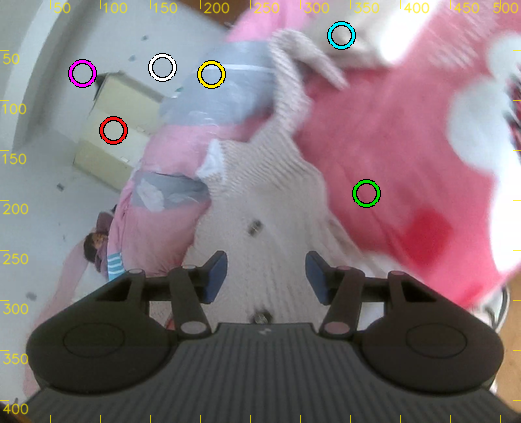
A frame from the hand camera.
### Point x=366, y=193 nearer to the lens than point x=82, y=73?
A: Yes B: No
A

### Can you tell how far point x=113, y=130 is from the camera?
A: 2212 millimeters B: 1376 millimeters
A

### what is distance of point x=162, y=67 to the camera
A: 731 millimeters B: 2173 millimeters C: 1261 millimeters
B

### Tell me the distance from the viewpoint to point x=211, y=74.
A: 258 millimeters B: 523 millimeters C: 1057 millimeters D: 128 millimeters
B

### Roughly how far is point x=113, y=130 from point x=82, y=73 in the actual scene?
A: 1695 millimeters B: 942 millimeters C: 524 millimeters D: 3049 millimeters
B

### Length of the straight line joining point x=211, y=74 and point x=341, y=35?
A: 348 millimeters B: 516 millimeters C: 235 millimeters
A

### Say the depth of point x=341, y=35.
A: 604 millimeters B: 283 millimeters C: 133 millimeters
B

